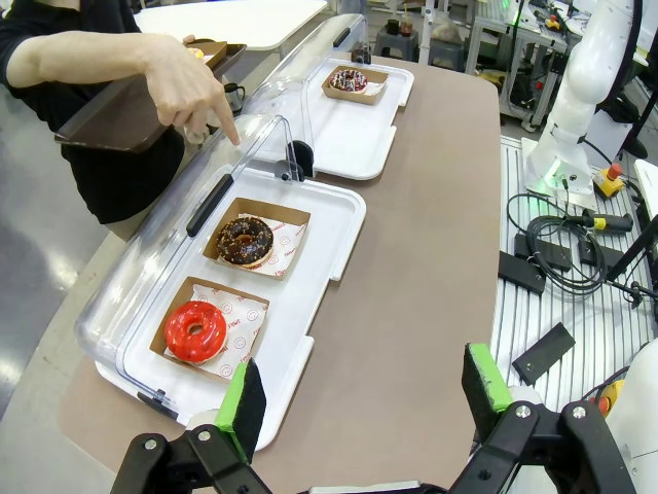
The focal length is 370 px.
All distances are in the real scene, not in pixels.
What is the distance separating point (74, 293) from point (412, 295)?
5.731 ft

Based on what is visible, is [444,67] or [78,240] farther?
[444,67]

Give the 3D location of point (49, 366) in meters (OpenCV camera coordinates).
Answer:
(-1.310, 0.541, 1.354)

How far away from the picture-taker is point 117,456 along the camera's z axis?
416 mm

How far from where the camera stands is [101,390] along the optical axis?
47.1 cm

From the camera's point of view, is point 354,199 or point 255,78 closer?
point 354,199

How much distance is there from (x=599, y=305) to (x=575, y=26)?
6.262 feet

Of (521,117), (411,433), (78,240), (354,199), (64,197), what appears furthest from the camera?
(521,117)

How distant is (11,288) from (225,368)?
2.010m

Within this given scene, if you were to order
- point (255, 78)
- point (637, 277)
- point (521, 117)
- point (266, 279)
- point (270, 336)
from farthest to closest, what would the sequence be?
1. point (255, 78)
2. point (521, 117)
3. point (637, 277)
4. point (266, 279)
5. point (270, 336)

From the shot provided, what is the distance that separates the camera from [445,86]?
36.16 inches

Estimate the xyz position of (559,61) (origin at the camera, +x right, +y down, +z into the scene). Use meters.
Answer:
(1.398, -1.149, 1.731)

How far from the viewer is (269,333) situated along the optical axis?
1.728 feet

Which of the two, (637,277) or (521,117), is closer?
(637,277)

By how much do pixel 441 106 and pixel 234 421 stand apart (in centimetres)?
91.8

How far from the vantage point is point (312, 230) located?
633 mm

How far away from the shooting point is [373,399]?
1.560 ft

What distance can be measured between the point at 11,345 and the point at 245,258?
1.798 meters

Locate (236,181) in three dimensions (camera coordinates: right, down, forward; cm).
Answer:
(-17.4, -13.5, 69.3)

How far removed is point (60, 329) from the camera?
1.464 m

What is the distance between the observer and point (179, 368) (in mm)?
485

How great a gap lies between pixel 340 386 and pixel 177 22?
5.396ft

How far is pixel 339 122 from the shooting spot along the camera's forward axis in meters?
0.808
